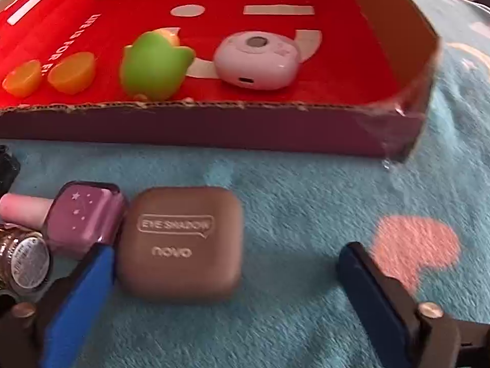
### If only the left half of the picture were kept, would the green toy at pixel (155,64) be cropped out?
no

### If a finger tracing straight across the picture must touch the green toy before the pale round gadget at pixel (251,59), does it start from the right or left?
left

